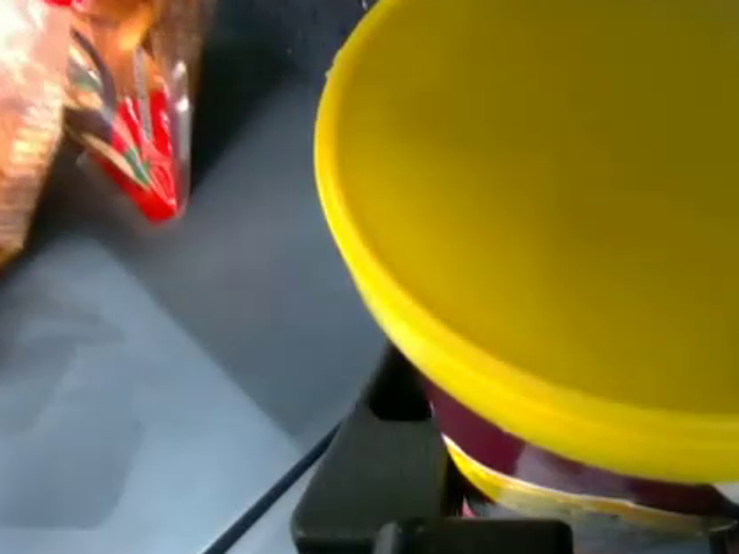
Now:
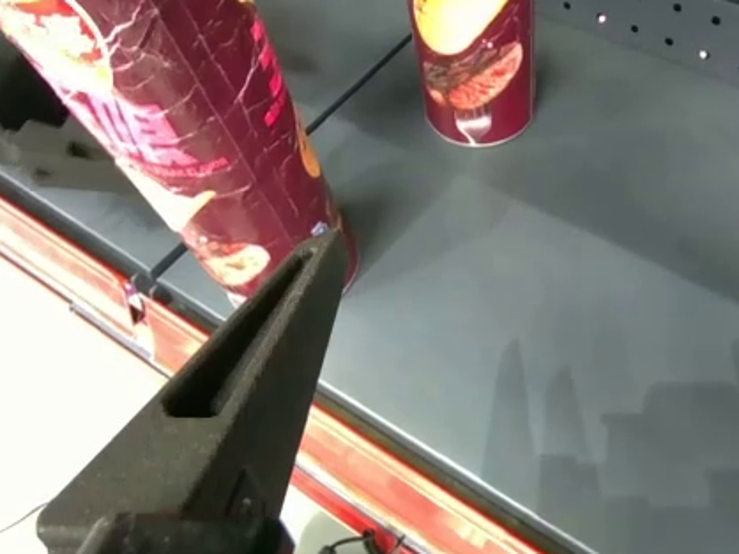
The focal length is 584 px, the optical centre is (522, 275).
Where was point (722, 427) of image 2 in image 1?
out of view
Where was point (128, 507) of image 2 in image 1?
on the gripper
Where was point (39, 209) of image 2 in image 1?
out of view
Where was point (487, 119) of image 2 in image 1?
out of view
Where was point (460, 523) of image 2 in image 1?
out of view
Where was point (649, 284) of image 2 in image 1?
out of view
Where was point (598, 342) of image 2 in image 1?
out of view
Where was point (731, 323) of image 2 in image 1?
out of view
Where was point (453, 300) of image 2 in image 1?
out of view
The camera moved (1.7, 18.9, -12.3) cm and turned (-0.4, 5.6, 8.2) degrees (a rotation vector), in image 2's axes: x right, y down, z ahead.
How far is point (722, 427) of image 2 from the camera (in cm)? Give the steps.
Same point in image 1: out of view, so can't triangulate
Estimated depth ~ 25.1 cm
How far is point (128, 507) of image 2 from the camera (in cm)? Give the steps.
Same point in image 1: it moves with the camera, so can't triangulate
Estimated depth ~ 6.7 cm
